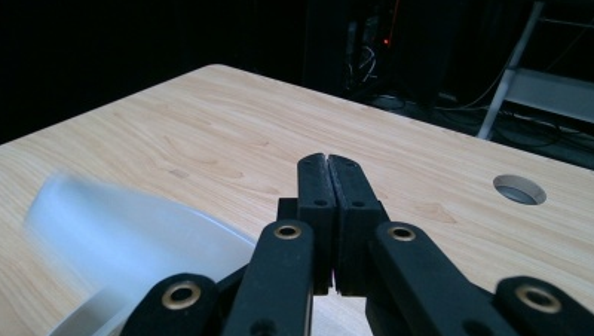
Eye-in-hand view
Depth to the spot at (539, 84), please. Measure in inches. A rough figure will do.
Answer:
56 in
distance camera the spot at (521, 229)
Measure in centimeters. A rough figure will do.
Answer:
30 cm
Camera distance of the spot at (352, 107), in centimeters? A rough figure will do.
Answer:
50 cm
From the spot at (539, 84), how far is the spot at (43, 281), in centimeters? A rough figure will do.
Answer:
180 cm
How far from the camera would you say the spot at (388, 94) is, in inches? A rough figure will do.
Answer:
74 in
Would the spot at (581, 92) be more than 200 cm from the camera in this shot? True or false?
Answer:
false
